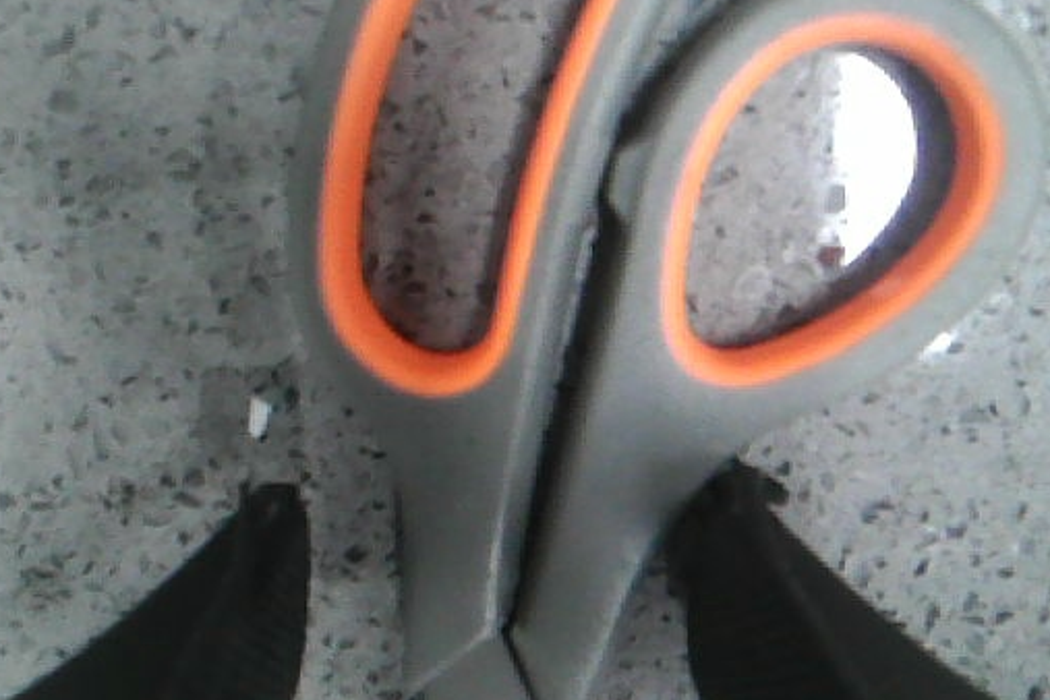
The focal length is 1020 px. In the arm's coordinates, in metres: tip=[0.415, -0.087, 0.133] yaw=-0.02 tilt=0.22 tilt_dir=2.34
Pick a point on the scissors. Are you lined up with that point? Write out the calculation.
Scissors: at (518, 576)
Going straight down, the gripper lands at: (505, 545)
Error right in the image ≈ 0.001 m
Error up in the image ≈ -0.004 m
Image right, in the arm's axes = (cos(yaw), sin(yaw)) = (cos(-0.02), sin(-0.02)) = (1.000, -0.020)
Image up, in the arm's axes = (-sin(yaw), cos(yaw)) = (0.020, 1.000)
Move = error right × image right + error up × image up = 0.001 × (1.000, -0.020) + (-0.004) × (0.020, 1.000) = (0.001, -0.004) m
New position = tip + move = (0.415, -0.087) + (0.001, -0.004) = (0.416, -0.091) m
Distance to move = √(0.001² + (-0.004)²) = 0.004 m
Lined up (within 0.02 m)? 0.004 < 0.02, so yes
